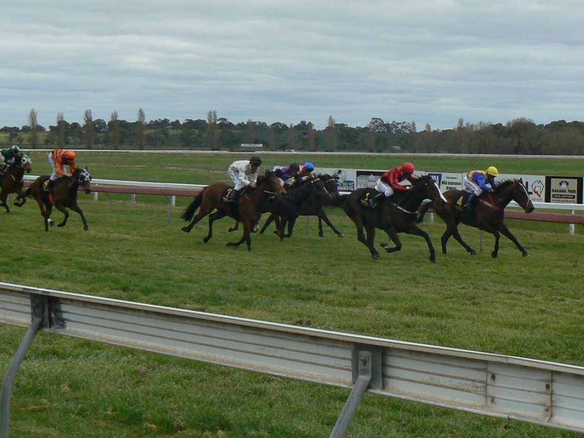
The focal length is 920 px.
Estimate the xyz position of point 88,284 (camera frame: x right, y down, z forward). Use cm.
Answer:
(-246, 79, 1116)

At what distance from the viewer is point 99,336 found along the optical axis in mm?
3802

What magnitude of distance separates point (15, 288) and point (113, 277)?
759 centimetres

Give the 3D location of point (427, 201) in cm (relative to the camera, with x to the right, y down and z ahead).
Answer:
(270, -35, 1818)

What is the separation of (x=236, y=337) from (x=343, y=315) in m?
5.91

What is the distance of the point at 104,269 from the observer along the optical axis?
40.4 feet

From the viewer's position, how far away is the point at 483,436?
5.18m

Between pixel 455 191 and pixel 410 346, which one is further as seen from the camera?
pixel 455 191

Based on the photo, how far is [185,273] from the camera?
12.2 m

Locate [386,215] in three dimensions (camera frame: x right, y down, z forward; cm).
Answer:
(163, -5, 1577)

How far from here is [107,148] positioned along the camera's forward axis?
71.2 metres

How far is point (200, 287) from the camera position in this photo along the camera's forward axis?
10.8 meters

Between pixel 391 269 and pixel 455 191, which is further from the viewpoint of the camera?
pixel 455 191

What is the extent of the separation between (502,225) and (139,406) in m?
11.6

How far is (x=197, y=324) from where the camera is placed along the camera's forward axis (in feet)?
11.5

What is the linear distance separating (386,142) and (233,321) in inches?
2880

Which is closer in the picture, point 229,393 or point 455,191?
point 229,393

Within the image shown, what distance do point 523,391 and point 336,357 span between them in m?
0.67

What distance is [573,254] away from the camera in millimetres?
16004

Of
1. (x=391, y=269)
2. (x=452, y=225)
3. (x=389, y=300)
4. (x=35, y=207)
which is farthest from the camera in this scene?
(x=35, y=207)

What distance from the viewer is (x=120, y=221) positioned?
20252mm

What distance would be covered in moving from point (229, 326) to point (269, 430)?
6.62ft

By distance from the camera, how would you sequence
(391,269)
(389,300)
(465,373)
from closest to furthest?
(465,373)
(389,300)
(391,269)
